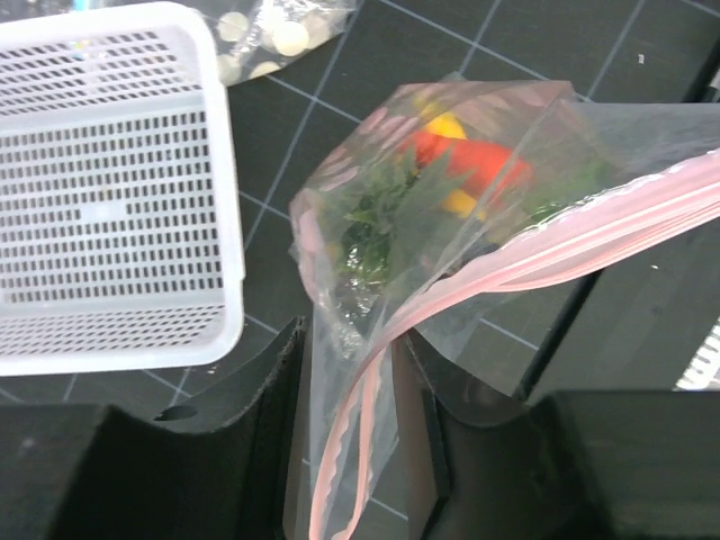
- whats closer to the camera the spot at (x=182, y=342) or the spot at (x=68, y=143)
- The spot at (x=182, y=342), I think.
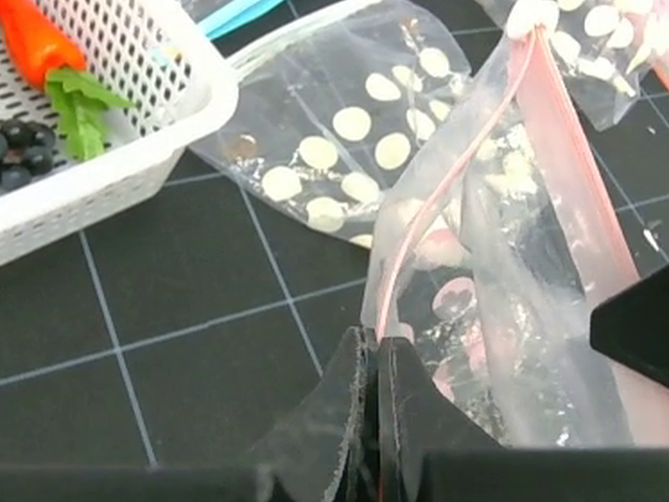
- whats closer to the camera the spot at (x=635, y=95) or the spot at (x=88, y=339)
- The spot at (x=88, y=339), I think.
